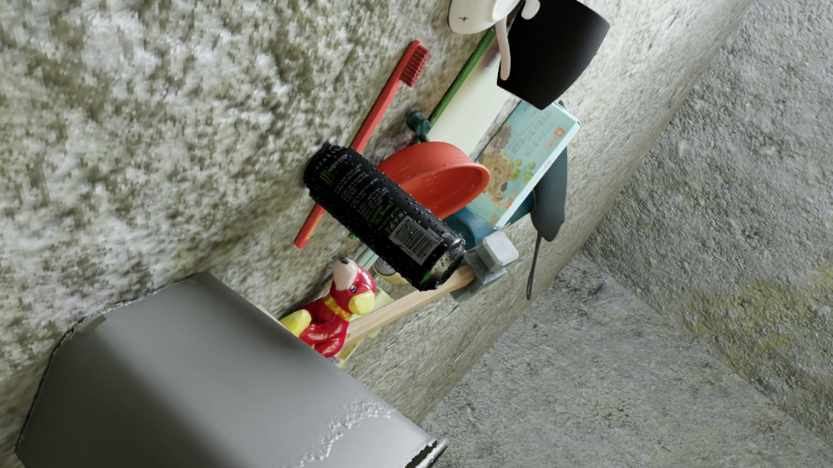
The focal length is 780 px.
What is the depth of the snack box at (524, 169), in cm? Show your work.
Endpoints: (558, 104), (473, 213)
Real size ≈ 17.9 cm
Apparent size = √((558 - 473)² + (213 - 104)²) = 138 px
Distance = focal length × real size / apparent size = 780 × 17.9 / 138 = 101.2 cm
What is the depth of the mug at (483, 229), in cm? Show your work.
Endpoints: (462, 237), (534, 193)
Real size ≈ 11.9 cm
Apparent size = √((534 - 462)² + (237 - 193)²) = 84 px
Distance = focal length × real size / apparent size = 780 × 11.9 / 84 = 110.5 cm
